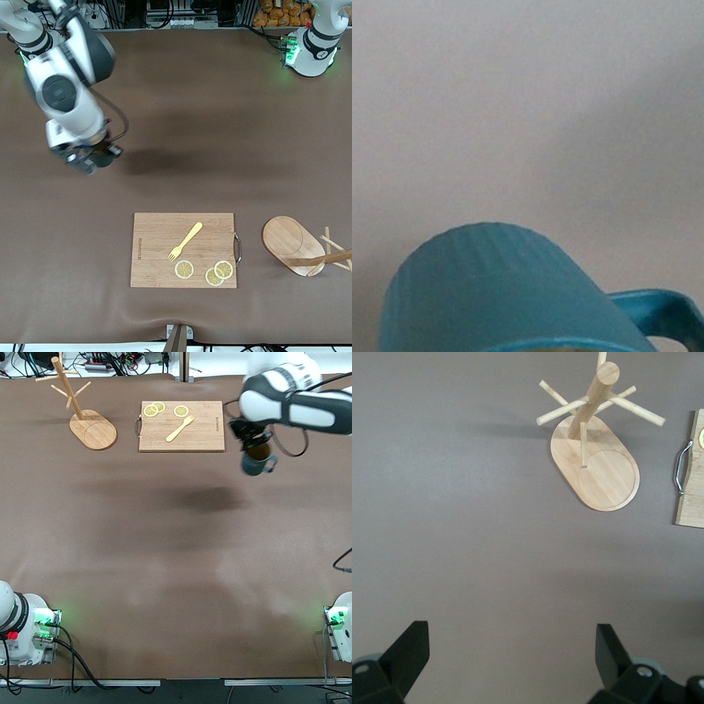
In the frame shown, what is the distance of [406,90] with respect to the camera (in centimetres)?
34.6

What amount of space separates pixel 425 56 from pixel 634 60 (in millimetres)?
120

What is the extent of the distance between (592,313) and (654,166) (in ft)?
0.82

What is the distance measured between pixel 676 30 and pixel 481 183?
0.14m

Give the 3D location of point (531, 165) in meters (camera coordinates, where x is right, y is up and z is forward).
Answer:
(0.001, 0.006, 0.370)

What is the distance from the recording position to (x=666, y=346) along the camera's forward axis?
0.32 meters

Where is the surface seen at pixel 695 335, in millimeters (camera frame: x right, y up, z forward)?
(52, -51, 202)

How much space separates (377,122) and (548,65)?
10.3 centimetres

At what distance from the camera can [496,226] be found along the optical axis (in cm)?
20.4

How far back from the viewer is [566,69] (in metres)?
0.36

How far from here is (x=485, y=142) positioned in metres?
0.36

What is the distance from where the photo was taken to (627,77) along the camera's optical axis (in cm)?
37.4

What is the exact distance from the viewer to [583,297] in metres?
0.16

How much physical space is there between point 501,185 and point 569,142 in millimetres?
47

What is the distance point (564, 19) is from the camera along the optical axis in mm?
360

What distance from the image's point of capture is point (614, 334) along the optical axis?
0.14m

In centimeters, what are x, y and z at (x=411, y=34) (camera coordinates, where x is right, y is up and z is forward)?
(-6.6, 7.9, 34.1)
